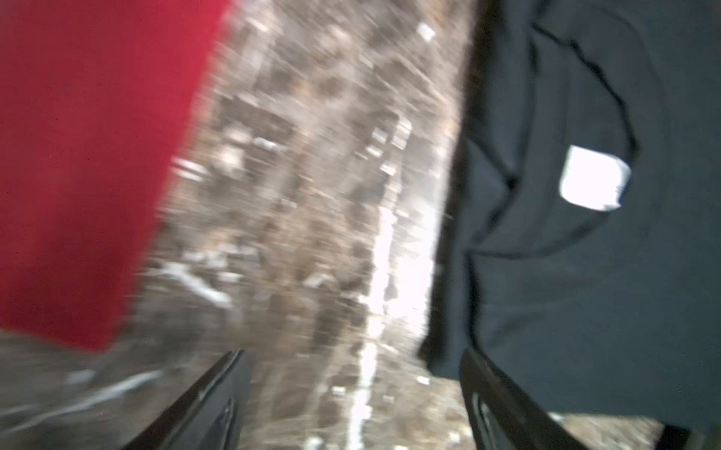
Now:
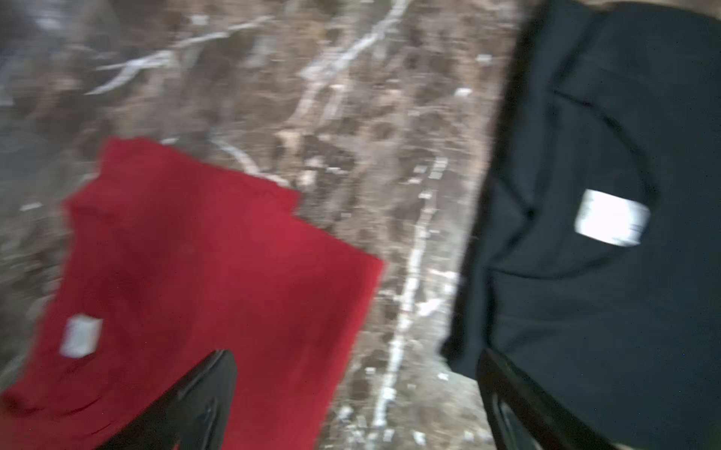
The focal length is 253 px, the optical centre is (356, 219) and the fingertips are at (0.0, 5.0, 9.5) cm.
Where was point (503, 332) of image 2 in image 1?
[487, 323]
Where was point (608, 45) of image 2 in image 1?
out of view
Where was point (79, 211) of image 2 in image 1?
out of view
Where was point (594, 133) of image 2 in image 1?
[576, 79]
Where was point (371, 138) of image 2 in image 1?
[315, 99]
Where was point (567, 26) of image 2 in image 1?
out of view
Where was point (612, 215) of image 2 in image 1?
[598, 177]
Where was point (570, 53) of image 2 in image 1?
out of view
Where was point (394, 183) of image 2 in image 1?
[349, 158]
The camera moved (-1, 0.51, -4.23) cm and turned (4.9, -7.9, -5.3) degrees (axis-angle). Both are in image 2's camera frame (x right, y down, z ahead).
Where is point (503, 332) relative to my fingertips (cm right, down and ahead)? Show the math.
Match in image 1: (487, 323)
Lens distortion: small
Corrected for the turn = (487, 323) rotated by (-4.9, 7.9, 5.3) degrees = (529, 375)
Disparity in y = 375 - 332 = 43 px
Pixels from centre = 375 - 219 = 156 px
Depth = (focal length * move down - pixels from centre * move ahead) / disparity = (253 * 0.51 - 156 * (-4.23)) / 43 = (129.03 - (-659.88)) / 43 = 788.91 / 43 = 18.3 cm
Right of the camera ≈ 10.7 cm
Down from the camera ≈ 7.7 cm
From the fingertips = (right, down, depth) - fingertips = (10.7, 7.7, 18.3) - (0.0, 5.0, 9.5) = (10.7, 2.7, 8.8) cm
Would closing now pinch that exact spot? no
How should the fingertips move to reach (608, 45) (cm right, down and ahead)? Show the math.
Match in image 1: out of view, so can't triangulate
Depth ≈ 18.3 cm
Right of the camera ≈ 18.4 cm
Down from the camera ≈ -11.8 cm
From the fingertips = (right, down, depth) - fingertips = (18.4, -11.8, 18.3) - (0.0, 5.0, 9.5) = (18.4, -16.8, 8.8) cm
Would closing now pinch that exact spot? no
